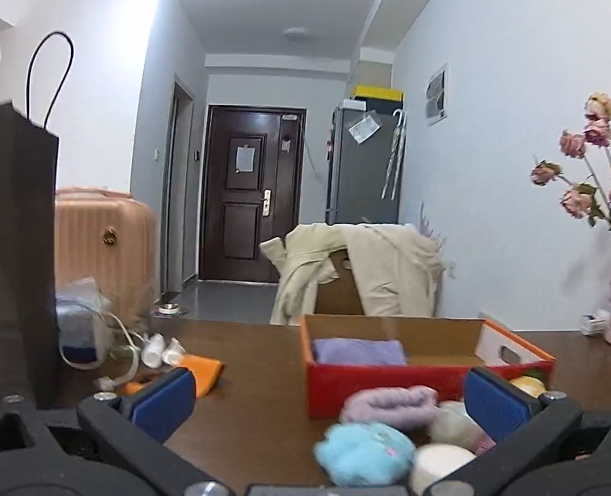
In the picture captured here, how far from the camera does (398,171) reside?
10.807ft

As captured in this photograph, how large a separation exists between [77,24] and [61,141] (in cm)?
95.8

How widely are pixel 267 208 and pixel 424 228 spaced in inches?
105.93

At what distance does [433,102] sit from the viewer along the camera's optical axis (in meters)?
2.487

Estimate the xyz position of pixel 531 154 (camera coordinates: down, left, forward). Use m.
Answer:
(-0.359, -0.836, 1.380)

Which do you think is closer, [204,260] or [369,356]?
[369,356]

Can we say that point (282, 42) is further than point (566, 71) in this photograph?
Yes

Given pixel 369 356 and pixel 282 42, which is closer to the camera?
pixel 369 356

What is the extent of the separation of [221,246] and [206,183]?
78.8 centimetres

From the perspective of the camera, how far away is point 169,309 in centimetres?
330.8

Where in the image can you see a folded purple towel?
[358,351]

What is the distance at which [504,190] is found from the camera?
1.601 m

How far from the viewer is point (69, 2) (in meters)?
2.575

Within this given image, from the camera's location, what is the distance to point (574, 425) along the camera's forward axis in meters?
0.073

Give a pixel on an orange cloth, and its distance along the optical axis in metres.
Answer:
(206, 371), 0.537 metres

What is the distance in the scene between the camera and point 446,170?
2317mm

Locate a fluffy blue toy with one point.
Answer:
[364, 455]

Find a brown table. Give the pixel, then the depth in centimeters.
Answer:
(249,375), 58.5 centimeters

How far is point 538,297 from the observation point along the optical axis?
1.293 metres

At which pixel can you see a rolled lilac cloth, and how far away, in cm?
(389,405), 41.4 cm

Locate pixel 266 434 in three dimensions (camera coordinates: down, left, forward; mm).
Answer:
(202, 44, 425)

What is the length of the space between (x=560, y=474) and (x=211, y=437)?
0.417 metres
